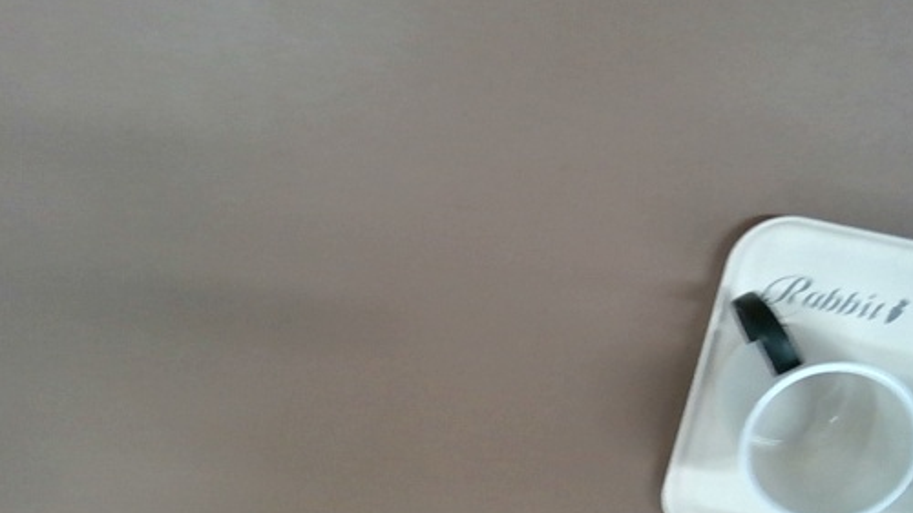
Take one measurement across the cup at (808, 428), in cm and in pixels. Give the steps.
Real size ≈ 11.5 cm
Opposite edges: (727, 380), (907, 487)
Size in the image = √((907 - 727)² + (487 - 380)²) = 209 px
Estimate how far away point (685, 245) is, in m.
0.431
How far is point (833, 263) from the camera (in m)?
0.425
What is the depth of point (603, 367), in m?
0.456
